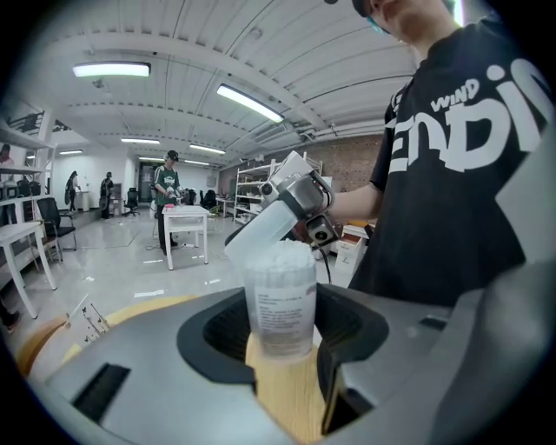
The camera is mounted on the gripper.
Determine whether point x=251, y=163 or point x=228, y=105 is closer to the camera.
point x=228, y=105
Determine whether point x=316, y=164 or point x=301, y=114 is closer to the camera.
point x=301, y=114
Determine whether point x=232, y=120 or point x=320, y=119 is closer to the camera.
point x=320, y=119
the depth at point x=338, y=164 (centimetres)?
256 cm
